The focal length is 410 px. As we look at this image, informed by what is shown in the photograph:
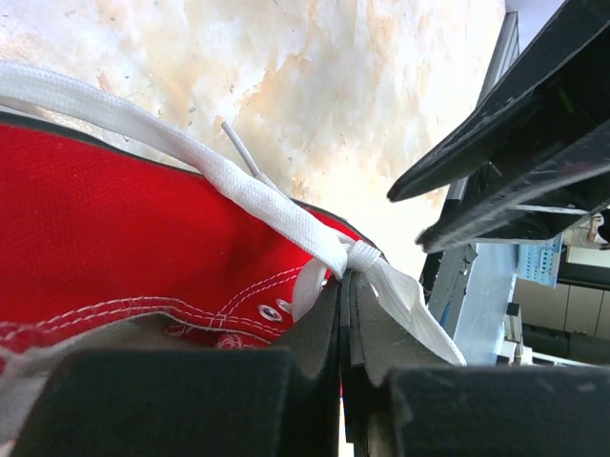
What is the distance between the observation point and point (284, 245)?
158mm

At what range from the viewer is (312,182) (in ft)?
0.725

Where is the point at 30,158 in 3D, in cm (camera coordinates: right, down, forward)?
(-5.5, -1.4, 8.8)

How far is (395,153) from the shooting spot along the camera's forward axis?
1.005 ft

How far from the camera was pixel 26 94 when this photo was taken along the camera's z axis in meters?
0.109

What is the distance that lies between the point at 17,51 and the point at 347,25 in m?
0.171

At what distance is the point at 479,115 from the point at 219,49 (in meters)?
0.104

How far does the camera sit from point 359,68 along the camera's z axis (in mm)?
248

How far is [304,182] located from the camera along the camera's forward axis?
0.215 meters

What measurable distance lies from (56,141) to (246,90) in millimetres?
96

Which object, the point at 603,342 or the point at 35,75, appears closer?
the point at 35,75

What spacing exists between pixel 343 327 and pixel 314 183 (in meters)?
0.138

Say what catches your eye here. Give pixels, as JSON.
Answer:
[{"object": "white flat cotton lace", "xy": [272, 205]}]

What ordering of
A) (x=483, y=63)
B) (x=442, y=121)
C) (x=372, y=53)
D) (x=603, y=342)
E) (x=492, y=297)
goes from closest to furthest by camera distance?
(x=372, y=53) → (x=442, y=121) → (x=483, y=63) → (x=492, y=297) → (x=603, y=342)

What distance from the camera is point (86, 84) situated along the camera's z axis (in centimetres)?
11.7

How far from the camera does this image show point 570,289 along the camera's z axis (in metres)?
4.029

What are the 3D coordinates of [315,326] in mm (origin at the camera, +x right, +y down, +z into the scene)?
(2, 22, 92)

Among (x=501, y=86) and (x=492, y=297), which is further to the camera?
(x=492, y=297)
